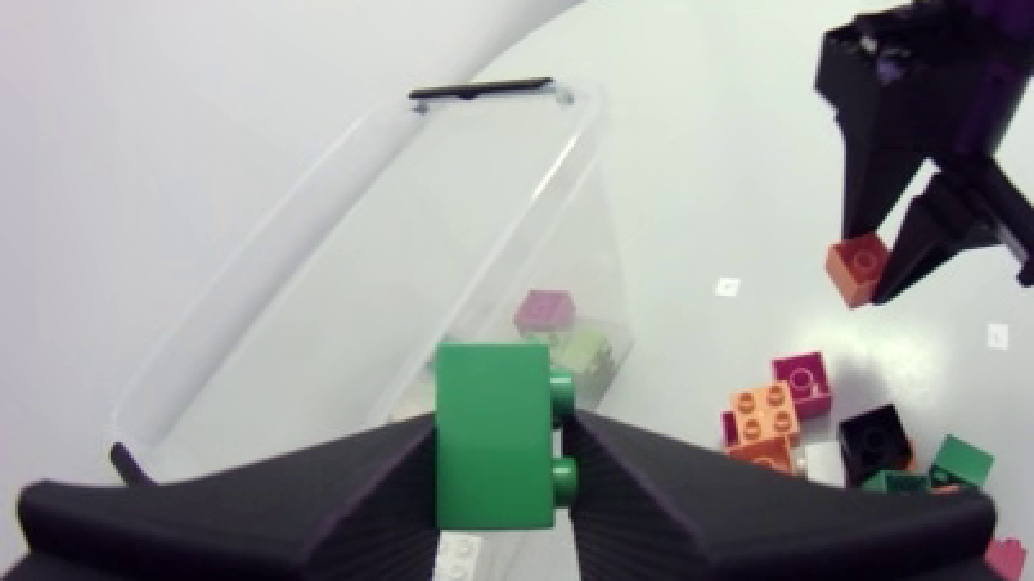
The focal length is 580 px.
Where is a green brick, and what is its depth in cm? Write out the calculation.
Location: (492, 415)
Edges: (492, 346), (496, 529)
Size in the image = √((496 - 492)² + (529 - 346)²) = 183 px
Physical size ≈ 3.0 cm
Distance from the camera = focal length · physical size / size in the image = 580 · 3.0 / 183 = 9.5 cm
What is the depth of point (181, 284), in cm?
54.2
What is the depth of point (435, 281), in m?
0.430
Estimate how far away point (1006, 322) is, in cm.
26.5
